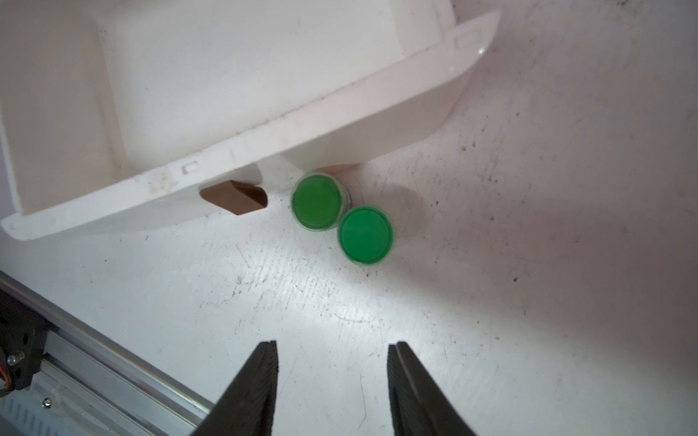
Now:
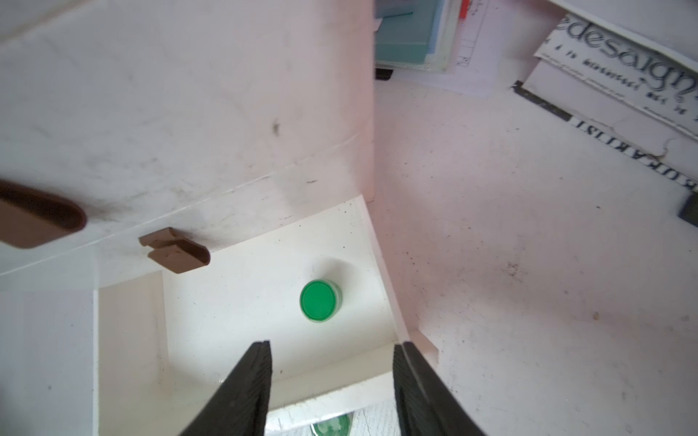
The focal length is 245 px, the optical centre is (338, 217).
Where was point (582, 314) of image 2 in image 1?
out of view
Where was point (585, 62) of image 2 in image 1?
out of view
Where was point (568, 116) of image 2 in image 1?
out of view
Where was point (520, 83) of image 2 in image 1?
out of view
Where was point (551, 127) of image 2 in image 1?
out of view
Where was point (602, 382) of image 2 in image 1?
out of view
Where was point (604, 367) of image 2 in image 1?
out of view
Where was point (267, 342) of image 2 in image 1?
on the gripper
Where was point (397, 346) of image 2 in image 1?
on the gripper
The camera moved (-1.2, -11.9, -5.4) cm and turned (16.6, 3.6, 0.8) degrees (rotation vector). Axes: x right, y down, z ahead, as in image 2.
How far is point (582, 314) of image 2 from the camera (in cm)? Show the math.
In image 1: out of view, so can't triangulate
Depth ≈ 21.4 cm
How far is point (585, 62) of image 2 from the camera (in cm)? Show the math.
In image 1: out of view, so can't triangulate
Depth ≈ 22.2 cm
